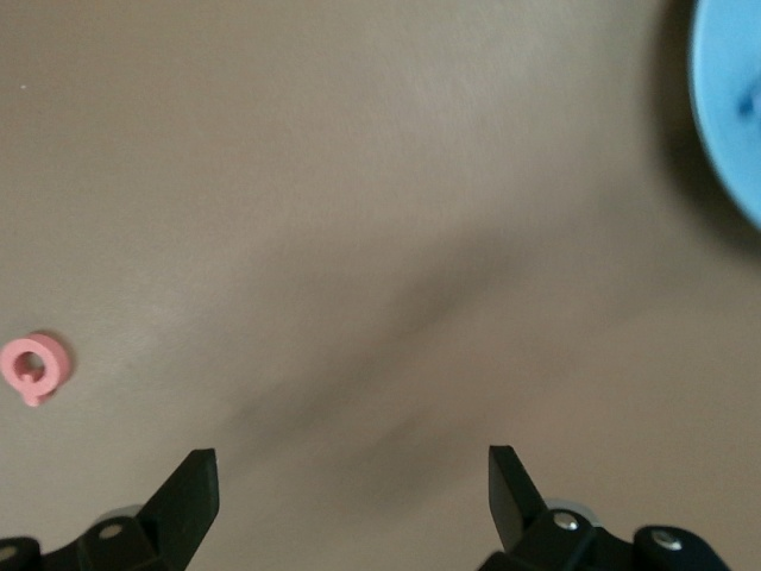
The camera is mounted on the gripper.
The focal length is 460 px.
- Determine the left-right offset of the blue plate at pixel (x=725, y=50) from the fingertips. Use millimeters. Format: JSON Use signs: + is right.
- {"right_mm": 161}
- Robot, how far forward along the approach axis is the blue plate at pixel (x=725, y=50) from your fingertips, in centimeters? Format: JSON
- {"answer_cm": 5.2}
